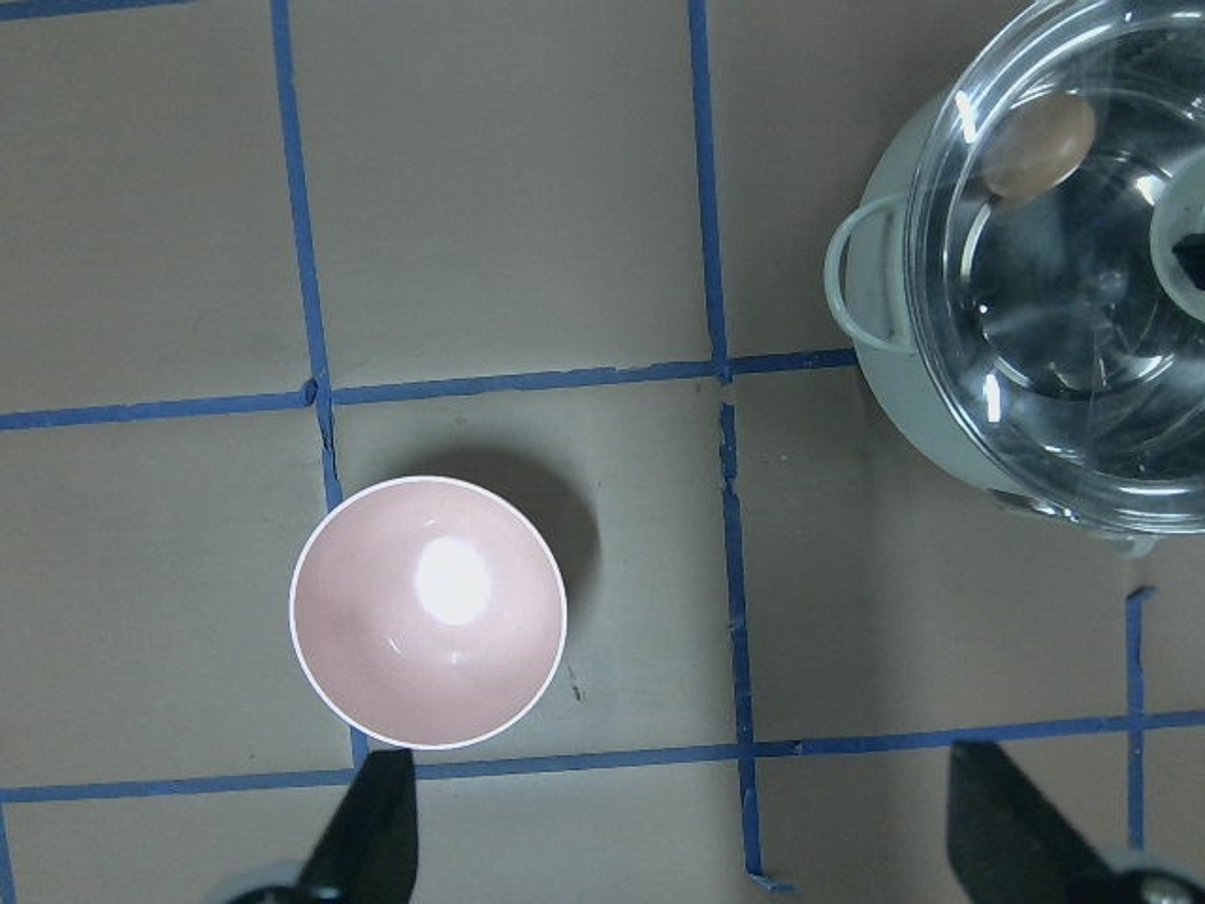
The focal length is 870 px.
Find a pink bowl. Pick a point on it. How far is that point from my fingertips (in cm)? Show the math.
Where the fingertips would meet: at (675, 768), depth ≈ 16.0 cm
Pink bowl: at (428, 592), depth ≈ 53.0 cm
Ahead = object depth − fingertip depth = 53.0 − 16.0 = 37.0 cm
Right of the fingertips ≈ -12.1 cm
Down from the fingertips ≈ 2.6 cm
Straight-line distance = √(ahead² + right² + down²) = √(37.0² + (-12.1)² + 2.6²) = 39.0 cm
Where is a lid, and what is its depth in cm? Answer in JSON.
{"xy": [1057, 234], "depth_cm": 46.5}
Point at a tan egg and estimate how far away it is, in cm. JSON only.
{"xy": [1040, 145], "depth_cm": 42.7}
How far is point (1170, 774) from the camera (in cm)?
54.0
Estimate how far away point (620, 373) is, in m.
0.520
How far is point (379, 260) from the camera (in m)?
0.515
